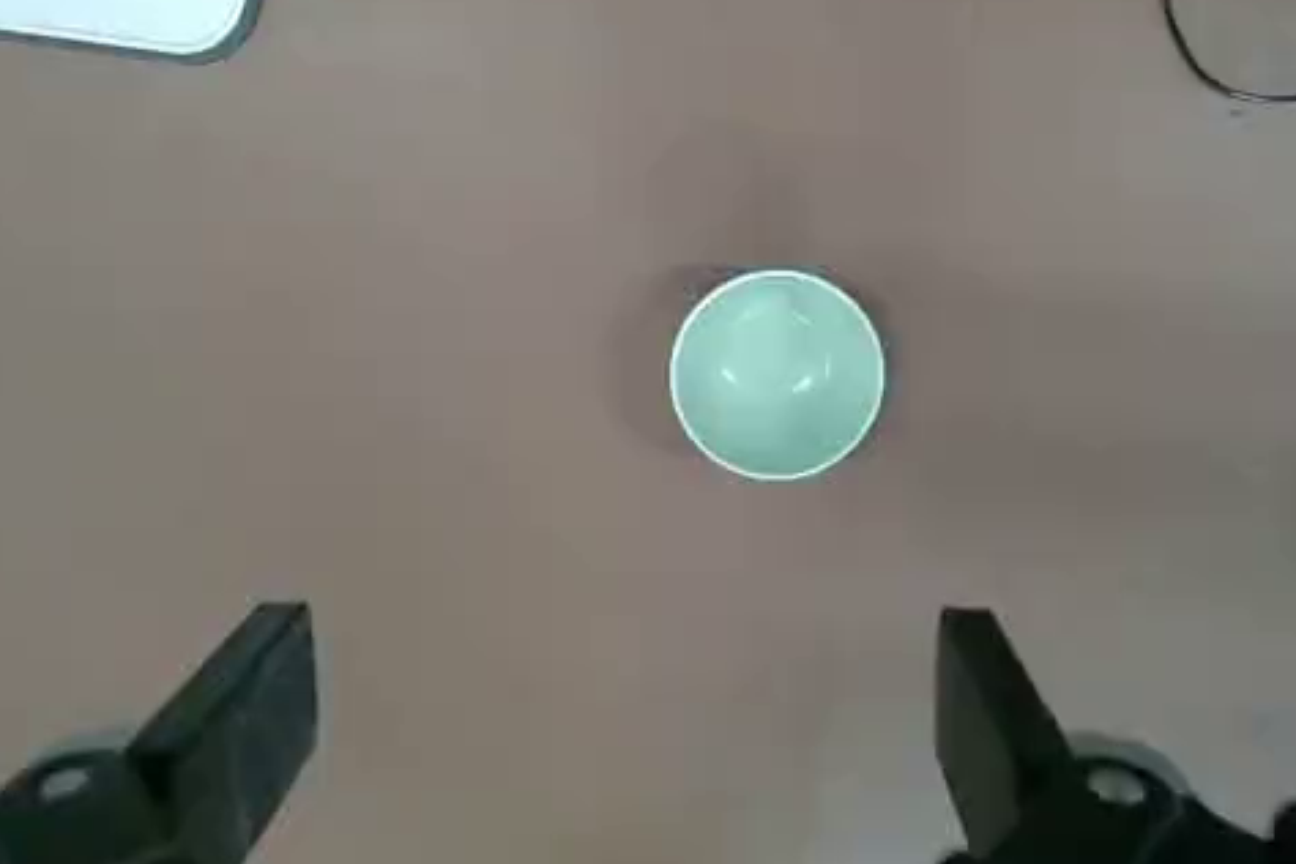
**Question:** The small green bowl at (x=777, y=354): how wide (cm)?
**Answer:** 12.3 cm

